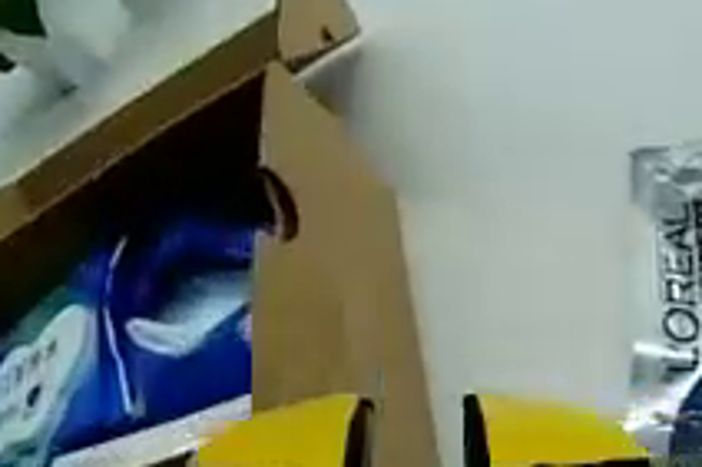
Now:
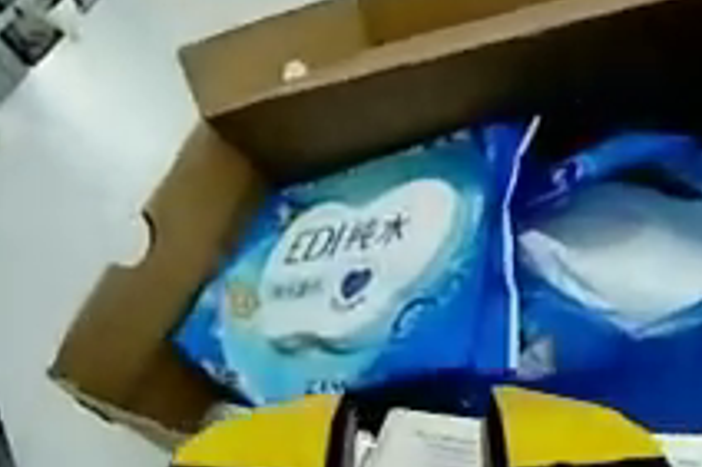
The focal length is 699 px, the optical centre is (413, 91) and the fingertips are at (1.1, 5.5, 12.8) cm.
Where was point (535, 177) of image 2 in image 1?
[128, 281]
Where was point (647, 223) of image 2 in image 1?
[209, 292]
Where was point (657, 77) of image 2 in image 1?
[183, 186]
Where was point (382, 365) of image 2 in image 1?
[54, 445]
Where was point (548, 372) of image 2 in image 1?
[144, 410]
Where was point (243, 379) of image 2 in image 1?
out of view
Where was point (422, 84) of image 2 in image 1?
[46, 238]
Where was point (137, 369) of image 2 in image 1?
out of view
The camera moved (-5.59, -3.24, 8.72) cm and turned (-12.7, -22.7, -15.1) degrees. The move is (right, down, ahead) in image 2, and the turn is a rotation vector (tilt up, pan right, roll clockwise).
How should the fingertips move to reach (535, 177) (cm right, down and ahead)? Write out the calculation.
Match in image 1: (128, 281)
Lens distortion: too large to triangulate
Estimated depth ≈ 22.8 cm
Right of the camera = (x - centre x) × depth / focal length = (535 - 413) × 22.8 / 699 = 4.0 cm
Down from the camera = (y - centre y) × depth / focal length = (177 - 91) × 22.8 / 699 = 2.8 cm
Offset = (right, down, depth) - fingertips = (4.0, 2.8, 22.8) - (1.1, 5.5, 12.8) = (2.9, -2.7, 10.0) cm
If I closed now, would that point be between the fingertips? no
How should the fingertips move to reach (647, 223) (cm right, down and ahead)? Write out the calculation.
Match in image 1: (209, 292)
Lens distortion: too large to triangulate
Estimated depth ≈ 19.1 cm
Right of the camera ≈ 6.7 cm
Down from the camera ≈ 3.8 cm
Offset = (right, down, depth) - fingertips = (6.7, 3.8, 19.1) - (1.1, 5.5, 12.8) = (5.6, -1.7, 6.3) cm
If I closed now, would that point be between the fingertips? no
